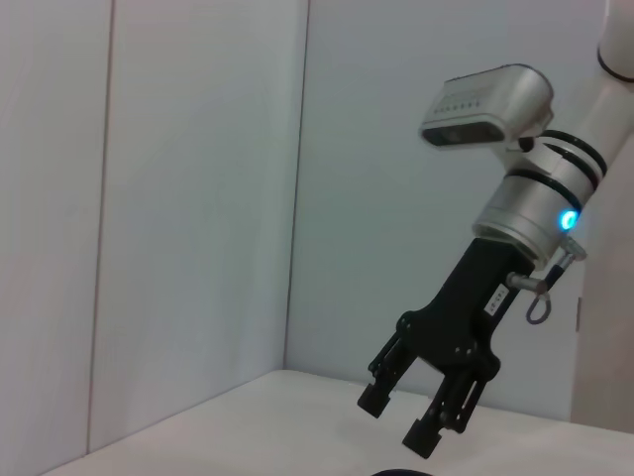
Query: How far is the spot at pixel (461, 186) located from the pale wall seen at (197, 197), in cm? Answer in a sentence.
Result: From the spot at pixel (461, 186) to the pale wall seen at (197, 197) it is 34.5 centimeters.
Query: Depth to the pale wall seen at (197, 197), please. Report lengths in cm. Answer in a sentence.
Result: The pale wall seen at (197, 197) is at a depth of 64.3 centimeters.
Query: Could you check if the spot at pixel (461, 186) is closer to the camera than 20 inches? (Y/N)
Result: N
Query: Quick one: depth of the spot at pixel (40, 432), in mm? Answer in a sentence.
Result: In this image, the depth of the spot at pixel (40, 432) is roughly 482 millimeters.
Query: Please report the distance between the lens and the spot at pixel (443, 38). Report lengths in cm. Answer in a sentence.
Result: The spot at pixel (443, 38) lies at roughly 78.8 centimeters from the camera.
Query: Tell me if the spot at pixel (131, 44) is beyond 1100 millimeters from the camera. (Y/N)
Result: N
